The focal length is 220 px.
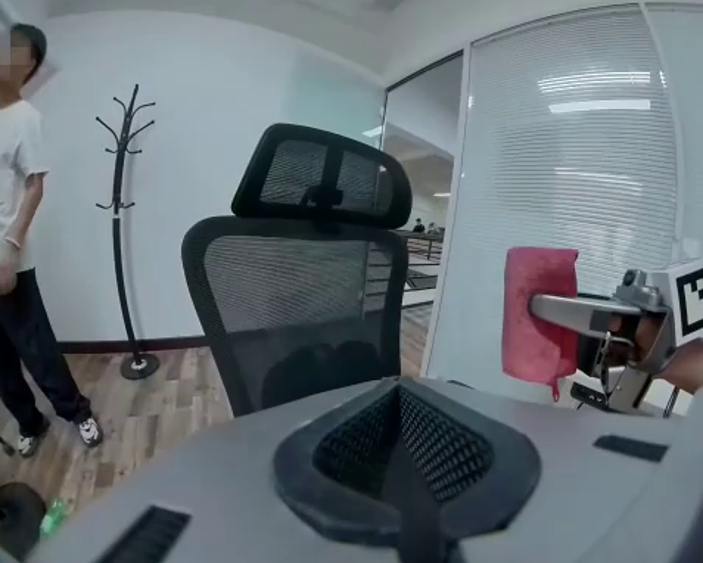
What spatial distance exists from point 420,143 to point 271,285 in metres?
1.949

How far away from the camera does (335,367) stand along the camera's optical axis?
53.8 centimetres

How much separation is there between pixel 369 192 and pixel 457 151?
1056 mm

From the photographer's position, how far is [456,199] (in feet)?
3.819

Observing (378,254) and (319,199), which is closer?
(319,199)

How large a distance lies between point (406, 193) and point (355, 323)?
34.1 centimetres

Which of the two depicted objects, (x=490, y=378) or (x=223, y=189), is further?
(x=223, y=189)

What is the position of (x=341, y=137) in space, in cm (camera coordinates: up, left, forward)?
(29.0, 3.0, 40.1)

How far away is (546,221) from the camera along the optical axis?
749 mm

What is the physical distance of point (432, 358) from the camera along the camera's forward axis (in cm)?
142.5

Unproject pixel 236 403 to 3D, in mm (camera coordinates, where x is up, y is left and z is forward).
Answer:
(-245, 237, 412)

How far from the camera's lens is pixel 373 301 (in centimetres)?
59.6

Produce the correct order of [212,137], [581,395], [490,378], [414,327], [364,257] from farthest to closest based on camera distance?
[414,327]
[212,137]
[490,378]
[364,257]
[581,395]

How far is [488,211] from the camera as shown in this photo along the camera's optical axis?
3.283 ft

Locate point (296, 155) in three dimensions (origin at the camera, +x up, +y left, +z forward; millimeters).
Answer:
(226, 105, 368)

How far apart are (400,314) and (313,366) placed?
28.5 cm

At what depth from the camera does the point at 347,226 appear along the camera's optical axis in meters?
0.547

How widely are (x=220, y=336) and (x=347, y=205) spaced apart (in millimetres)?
368

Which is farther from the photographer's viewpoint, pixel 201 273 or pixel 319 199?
pixel 319 199

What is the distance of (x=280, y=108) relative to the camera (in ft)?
4.560

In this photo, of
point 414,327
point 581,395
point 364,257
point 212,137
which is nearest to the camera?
point 581,395

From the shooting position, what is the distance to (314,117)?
151.6cm

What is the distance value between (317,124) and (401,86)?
888mm
